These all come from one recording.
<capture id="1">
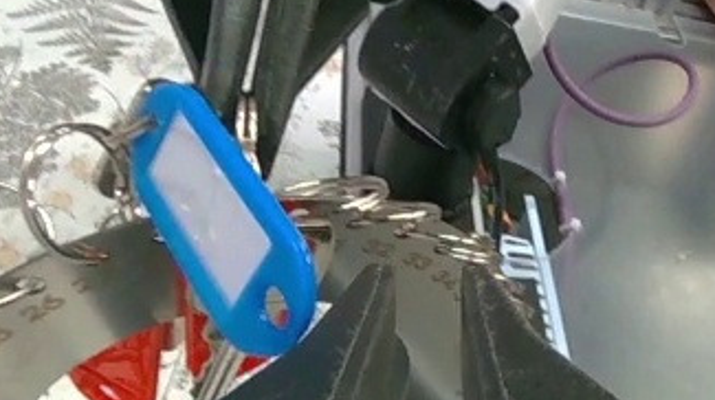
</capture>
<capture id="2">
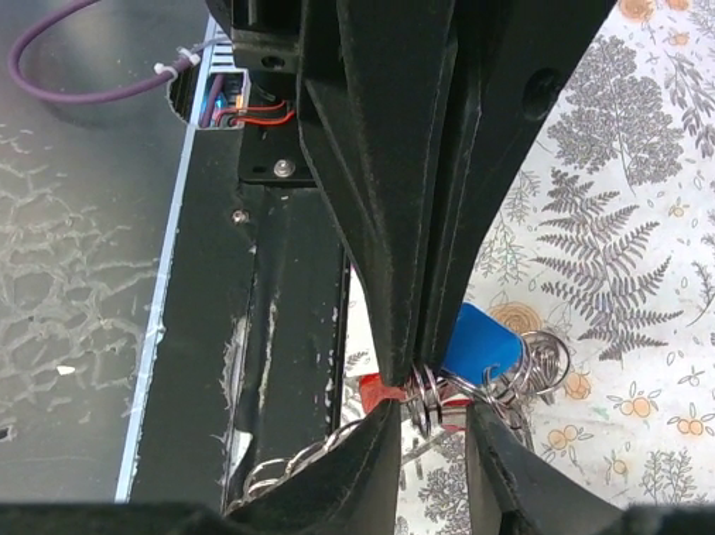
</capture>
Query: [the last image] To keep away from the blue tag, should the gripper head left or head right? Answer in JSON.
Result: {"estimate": "left"}
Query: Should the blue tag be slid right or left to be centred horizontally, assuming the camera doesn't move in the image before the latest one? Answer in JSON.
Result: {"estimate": "right"}
